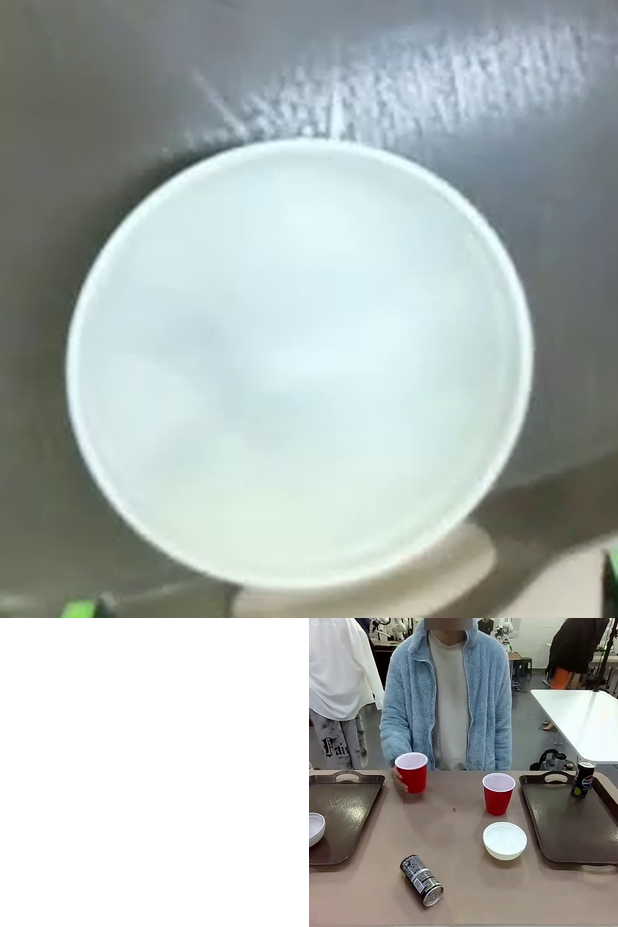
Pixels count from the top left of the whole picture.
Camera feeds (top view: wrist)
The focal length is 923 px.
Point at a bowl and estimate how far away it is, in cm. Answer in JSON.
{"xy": [304, 362], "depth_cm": 26.3}
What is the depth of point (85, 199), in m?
0.255
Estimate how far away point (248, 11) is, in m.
0.255
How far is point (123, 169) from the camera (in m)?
0.256
